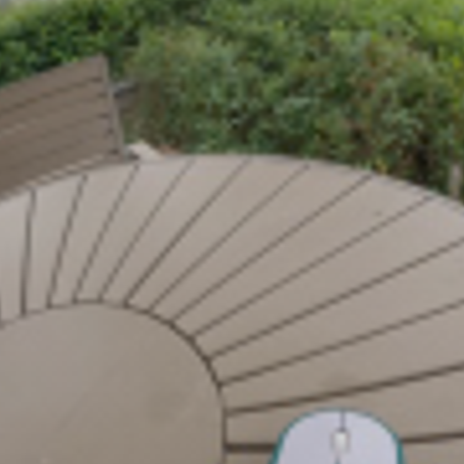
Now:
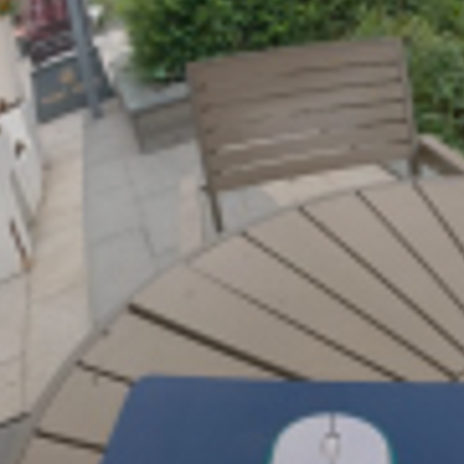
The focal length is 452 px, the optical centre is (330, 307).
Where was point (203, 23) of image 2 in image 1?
[0, 69]
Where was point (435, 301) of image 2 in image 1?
out of view
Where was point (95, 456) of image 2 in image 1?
out of view
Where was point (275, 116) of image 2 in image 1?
out of view
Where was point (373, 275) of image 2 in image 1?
out of view
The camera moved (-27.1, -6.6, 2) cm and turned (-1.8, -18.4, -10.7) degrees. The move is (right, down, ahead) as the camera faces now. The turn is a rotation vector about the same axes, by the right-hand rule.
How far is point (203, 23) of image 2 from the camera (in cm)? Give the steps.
Match in image 1: (0, 69)
Lens distortion: too large to triangulate
Estimated depth ≈ 251.2 cm
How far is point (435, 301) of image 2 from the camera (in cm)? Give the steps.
Match in image 1: out of view, so can't triangulate
Estimated depth ≈ 36.5 cm
